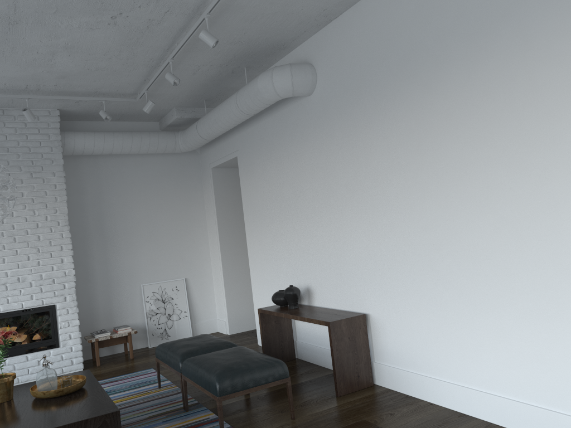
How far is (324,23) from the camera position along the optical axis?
4.45m

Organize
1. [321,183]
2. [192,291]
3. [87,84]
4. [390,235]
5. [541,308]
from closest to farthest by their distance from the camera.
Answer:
1. [541,308]
2. [390,235]
3. [321,183]
4. [87,84]
5. [192,291]

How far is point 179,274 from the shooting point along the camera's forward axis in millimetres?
7285

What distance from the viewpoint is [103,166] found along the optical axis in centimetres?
689

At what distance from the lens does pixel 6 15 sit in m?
3.65

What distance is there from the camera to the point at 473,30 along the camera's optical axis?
3149 mm

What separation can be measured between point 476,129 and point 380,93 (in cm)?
99

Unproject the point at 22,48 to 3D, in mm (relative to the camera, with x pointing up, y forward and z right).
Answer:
(1426, 4250, -2260)

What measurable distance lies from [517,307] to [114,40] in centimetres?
380

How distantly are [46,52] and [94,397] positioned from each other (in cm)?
298

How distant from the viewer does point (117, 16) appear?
3.88 metres

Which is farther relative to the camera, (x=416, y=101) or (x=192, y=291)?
(x=192, y=291)

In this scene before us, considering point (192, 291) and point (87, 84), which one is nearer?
point (87, 84)

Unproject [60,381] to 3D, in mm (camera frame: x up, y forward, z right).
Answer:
(-1241, 3663, -1667)

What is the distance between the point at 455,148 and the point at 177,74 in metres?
3.26

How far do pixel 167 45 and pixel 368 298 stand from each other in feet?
9.58

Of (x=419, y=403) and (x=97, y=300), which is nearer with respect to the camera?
(x=419, y=403)

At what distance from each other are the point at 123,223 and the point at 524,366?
549 cm

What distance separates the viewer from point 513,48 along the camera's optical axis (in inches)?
115

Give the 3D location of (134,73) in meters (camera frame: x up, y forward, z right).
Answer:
(1.47, 5.19, -1.58)

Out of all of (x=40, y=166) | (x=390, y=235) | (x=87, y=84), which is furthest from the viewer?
(x=40, y=166)

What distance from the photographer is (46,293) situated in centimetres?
588

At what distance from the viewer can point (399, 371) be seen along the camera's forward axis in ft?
13.1
